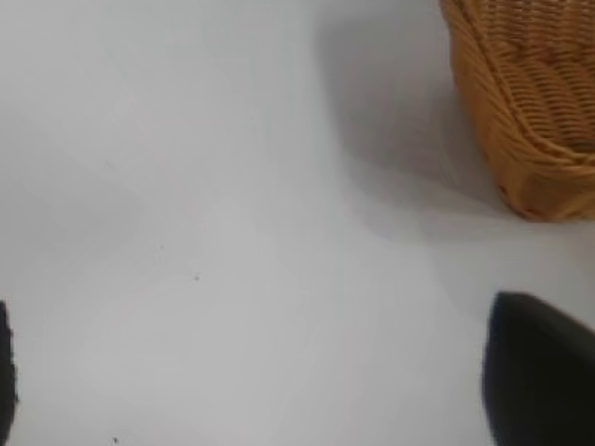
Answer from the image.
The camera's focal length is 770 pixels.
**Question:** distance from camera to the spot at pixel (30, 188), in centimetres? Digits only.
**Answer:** 45.4

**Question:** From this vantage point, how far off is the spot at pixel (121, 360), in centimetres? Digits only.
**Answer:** 39.0

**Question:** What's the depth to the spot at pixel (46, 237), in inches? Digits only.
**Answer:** 17.0

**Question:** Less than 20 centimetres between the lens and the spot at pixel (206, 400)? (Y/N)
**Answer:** N

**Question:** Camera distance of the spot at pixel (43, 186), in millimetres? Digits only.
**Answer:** 454

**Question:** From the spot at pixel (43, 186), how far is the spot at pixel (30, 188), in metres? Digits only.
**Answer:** 0.008

